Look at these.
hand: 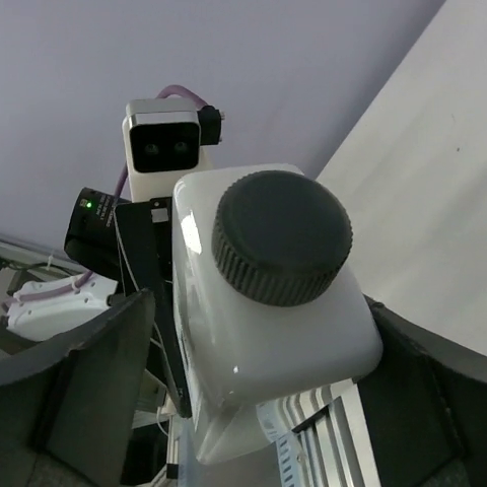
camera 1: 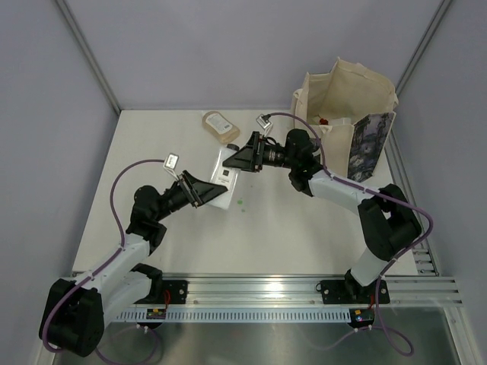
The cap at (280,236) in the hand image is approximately 34 millimetres in width.
